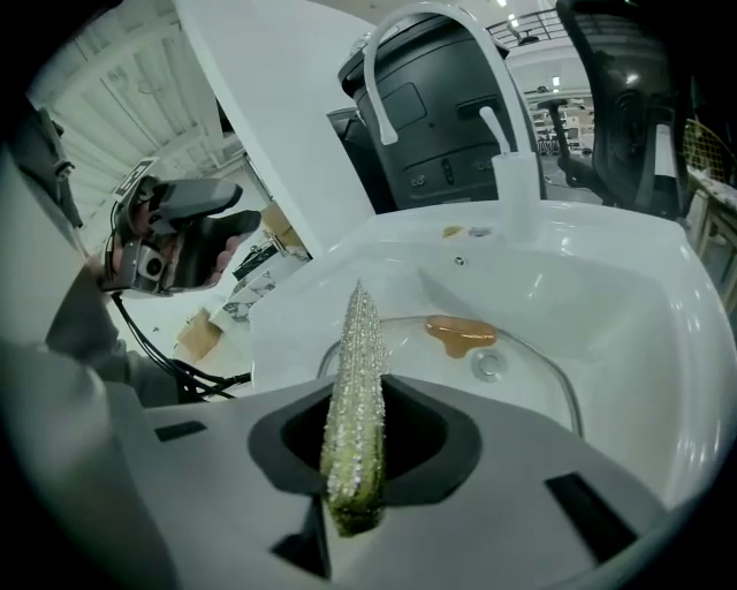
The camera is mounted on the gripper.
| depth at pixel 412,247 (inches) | 14.2 |
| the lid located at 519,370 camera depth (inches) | 8.3 |
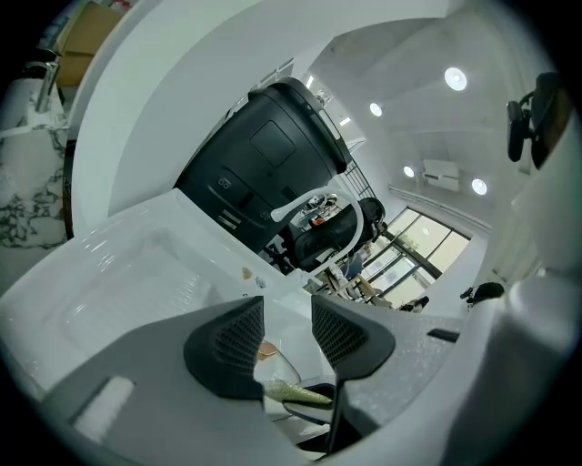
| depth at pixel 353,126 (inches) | 181.6 |
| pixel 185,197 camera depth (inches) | 13.5 |
